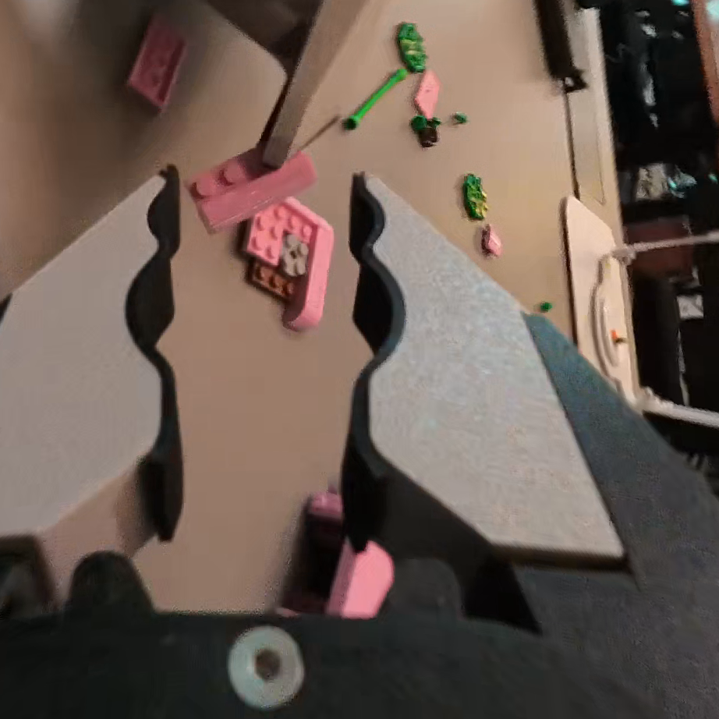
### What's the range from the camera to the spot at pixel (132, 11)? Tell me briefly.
Roughly 7.0 inches.

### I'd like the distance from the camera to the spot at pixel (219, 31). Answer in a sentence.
The camera is 8.4 inches from the spot at pixel (219, 31).

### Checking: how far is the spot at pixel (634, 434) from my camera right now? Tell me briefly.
Roughly 3.3 inches.

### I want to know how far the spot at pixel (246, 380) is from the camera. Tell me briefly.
Looks like 8.8 inches.

